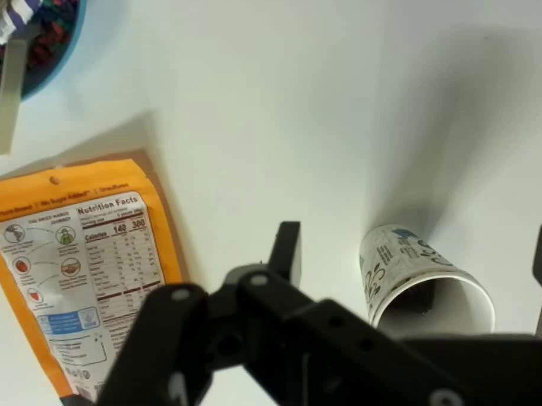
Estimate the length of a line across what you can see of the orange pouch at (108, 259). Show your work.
Physical size ≈ 14.1 cm
Edges: (9, 303), (170, 233)
Apparent size = √((170 − 9)² + (303 − 233)²) = 176 px
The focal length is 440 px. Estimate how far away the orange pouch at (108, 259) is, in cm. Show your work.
Distance from the camera = focal length × physical size / apparent size = 440 × 14.1 / 176 = 35.2 cm
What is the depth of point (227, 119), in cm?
35.8
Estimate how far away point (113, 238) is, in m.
0.357
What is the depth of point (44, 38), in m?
0.279
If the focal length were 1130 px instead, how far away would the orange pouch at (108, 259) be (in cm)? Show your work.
Distance from the camera = focal length × physical size / apparent size = 1130 × 14.1 / 176 = 90.5 cm
